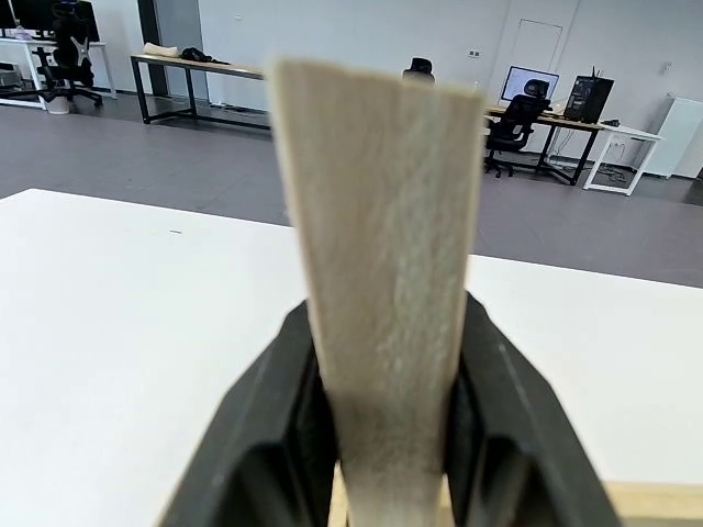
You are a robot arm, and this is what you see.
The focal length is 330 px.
How far from the camera would you say pixel 364,475 is, in centimetres? Answer: 7.0
Looking at this photo, what's the depth of pixel 422,264, in centimetres? Answer: 5.3
What's the distance between pixel 426,452 and pixel 364,475, in centimetres? Answer: 1.5
Next, the distance between pixel 350,265 and pixel 408,490. (in centimetres) Answer: 5.2
Tell me if pixel 408,490 is beyond 5 cm from the camera. Answer: yes
I want to know how far pixel 434,414 is from the camera. (in centimetres) Answer: 6.1
